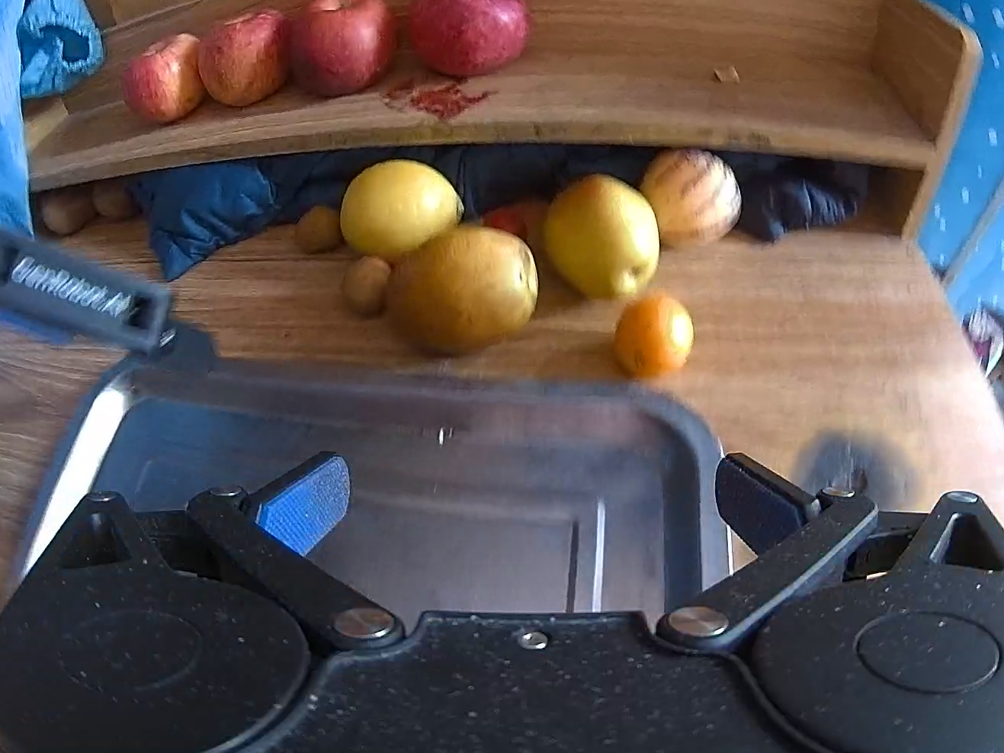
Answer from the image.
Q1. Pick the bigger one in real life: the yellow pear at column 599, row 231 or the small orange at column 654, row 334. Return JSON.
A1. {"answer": "yellow pear"}

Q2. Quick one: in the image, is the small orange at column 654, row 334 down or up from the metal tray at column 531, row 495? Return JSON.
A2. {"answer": "up"}

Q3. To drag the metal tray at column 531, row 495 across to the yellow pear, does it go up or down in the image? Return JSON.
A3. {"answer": "up"}

